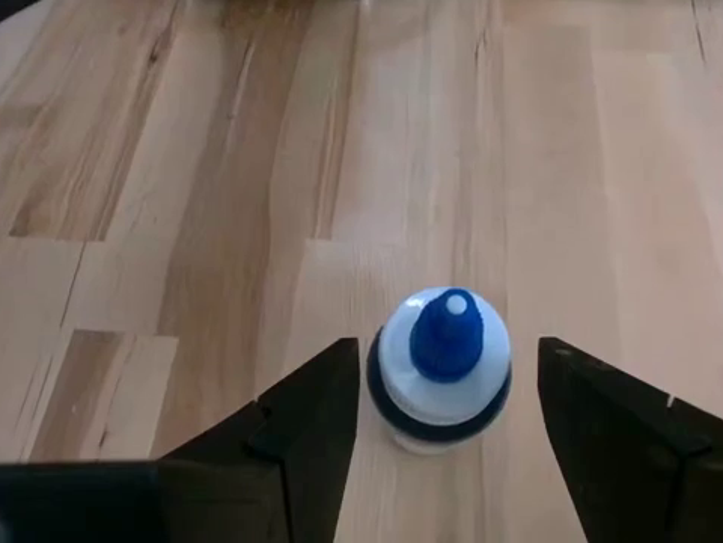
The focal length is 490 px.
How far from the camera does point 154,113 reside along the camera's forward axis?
0.252 meters

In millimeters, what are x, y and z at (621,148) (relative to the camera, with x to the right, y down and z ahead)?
(125, -59, 222)

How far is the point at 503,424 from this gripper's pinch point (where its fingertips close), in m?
0.087

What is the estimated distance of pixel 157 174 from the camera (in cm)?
23.7

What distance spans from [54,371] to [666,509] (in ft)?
0.706

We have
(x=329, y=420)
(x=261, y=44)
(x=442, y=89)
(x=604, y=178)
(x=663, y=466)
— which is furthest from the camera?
(x=261, y=44)

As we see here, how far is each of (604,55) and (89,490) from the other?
28.8cm

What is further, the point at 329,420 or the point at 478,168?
the point at 478,168

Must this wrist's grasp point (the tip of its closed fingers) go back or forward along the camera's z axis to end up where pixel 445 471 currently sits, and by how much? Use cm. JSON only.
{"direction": "forward", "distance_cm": 6.7}

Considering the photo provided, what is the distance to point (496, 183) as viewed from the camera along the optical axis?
22.0 cm

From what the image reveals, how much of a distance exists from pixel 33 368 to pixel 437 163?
189 mm

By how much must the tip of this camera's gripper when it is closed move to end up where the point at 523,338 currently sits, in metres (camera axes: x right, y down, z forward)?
(0.044, 0.008, 0.083)

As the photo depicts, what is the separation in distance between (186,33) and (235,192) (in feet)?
0.356

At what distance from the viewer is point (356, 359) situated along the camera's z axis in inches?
3.85

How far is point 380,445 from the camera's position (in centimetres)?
18.0

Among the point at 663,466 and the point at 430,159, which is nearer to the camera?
the point at 663,466

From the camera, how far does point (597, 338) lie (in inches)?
7.41

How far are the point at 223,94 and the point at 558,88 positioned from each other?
170mm

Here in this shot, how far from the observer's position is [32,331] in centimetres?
21.1

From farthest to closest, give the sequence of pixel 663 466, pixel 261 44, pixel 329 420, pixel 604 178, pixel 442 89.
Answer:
pixel 261 44 → pixel 442 89 → pixel 604 178 → pixel 329 420 → pixel 663 466

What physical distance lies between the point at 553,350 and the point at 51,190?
237mm

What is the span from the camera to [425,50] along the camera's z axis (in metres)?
0.256

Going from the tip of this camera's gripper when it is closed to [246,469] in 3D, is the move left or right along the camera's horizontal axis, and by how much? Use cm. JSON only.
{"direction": "left", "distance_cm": 3.3}

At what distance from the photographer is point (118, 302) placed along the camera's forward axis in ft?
0.697

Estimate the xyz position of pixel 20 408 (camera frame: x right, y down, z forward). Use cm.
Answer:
(-13.0, 5.2, 19.8)

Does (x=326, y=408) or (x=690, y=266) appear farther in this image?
(x=690, y=266)

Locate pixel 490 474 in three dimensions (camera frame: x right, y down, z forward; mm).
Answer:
(47, 73, 172)
